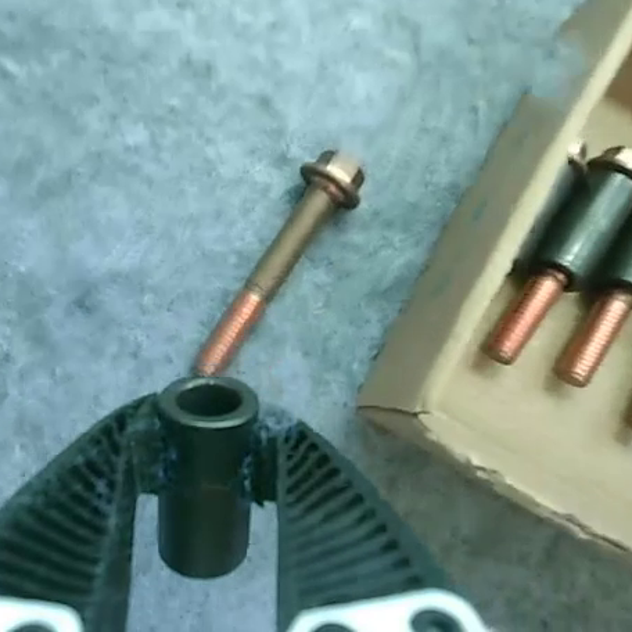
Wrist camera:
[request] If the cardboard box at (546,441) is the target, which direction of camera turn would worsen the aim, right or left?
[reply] Left
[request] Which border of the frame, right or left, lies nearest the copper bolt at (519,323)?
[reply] Right
